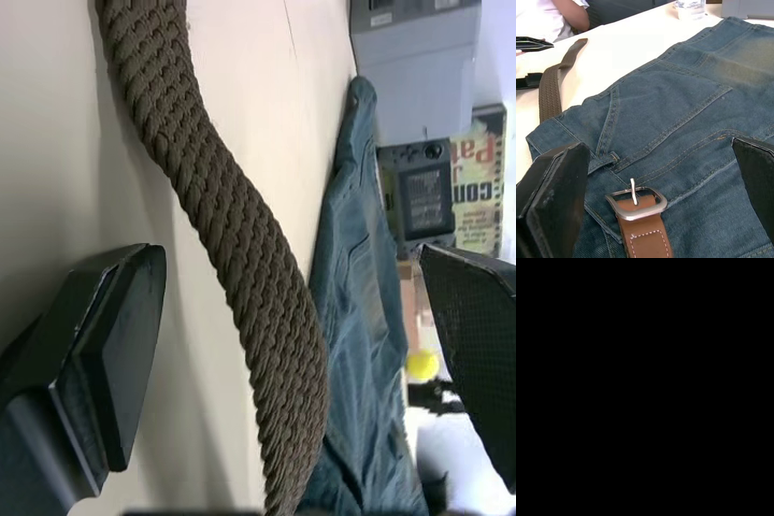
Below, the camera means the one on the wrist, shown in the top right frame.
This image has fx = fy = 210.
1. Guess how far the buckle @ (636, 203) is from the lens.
Around 176 millimetres.
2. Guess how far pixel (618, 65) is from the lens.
Around 428 millimetres.
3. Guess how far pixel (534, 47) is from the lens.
Around 353 millimetres.
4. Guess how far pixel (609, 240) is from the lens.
Around 170 millimetres.
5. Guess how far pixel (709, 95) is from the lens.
Around 302 millimetres.
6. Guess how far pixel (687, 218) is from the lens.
Around 181 millimetres.
